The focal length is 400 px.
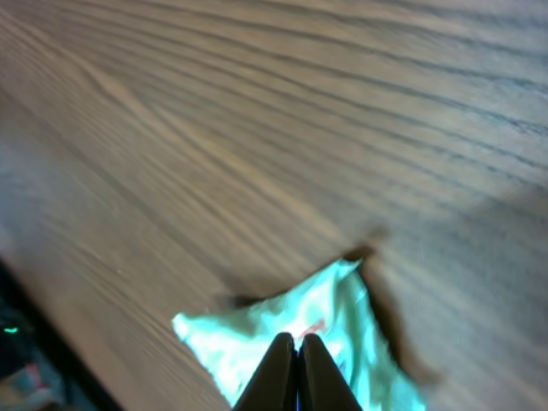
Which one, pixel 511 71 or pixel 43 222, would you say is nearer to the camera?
pixel 511 71

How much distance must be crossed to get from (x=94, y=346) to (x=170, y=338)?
0.580 feet

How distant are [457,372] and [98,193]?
276mm

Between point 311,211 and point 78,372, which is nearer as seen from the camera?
point 311,211

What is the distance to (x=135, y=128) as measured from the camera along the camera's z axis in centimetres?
25.4

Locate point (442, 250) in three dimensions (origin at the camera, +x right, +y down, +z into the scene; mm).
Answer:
(62, 17, 144)

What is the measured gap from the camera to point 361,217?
0.163 metres

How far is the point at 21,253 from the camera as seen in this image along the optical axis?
0.514 metres

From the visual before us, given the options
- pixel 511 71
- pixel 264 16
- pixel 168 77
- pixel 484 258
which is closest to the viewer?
pixel 511 71

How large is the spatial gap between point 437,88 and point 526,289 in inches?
2.87

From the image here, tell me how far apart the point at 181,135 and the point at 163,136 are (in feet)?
0.054

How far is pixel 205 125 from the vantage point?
210 millimetres

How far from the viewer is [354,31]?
142 millimetres

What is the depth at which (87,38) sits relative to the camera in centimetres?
25.9

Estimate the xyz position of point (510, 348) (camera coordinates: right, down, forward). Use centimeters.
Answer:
(8.5, 5.1, 13.8)

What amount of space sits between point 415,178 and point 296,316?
8.6 cm

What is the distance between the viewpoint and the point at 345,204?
167 mm

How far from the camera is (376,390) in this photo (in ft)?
0.547

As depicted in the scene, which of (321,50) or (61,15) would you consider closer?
(321,50)

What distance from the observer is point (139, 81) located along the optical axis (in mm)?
236

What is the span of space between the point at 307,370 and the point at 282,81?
127 millimetres

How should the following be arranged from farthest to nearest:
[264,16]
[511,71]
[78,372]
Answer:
[78,372] → [264,16] → [511,71]

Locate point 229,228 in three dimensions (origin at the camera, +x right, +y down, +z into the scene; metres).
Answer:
(-0.024, 0.013, 0.224)
